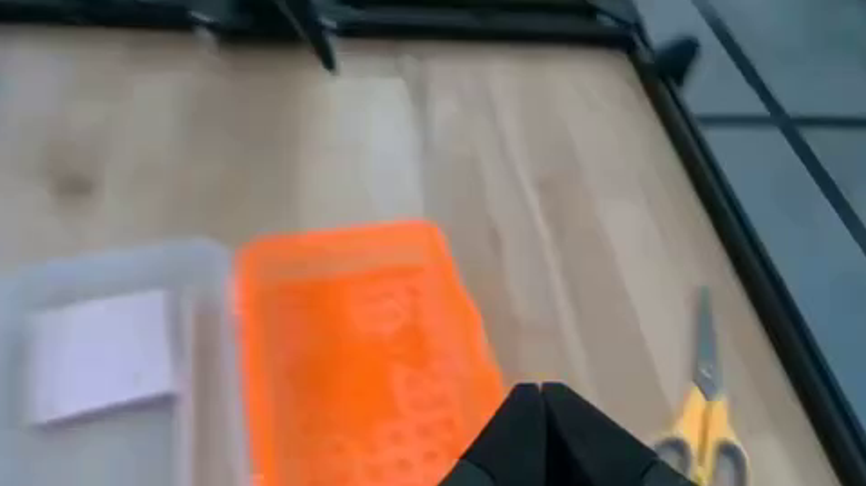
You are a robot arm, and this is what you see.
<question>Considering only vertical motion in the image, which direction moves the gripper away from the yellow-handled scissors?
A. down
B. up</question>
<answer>B.</answer>
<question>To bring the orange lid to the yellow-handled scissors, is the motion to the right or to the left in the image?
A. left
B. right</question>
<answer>B.</answer>
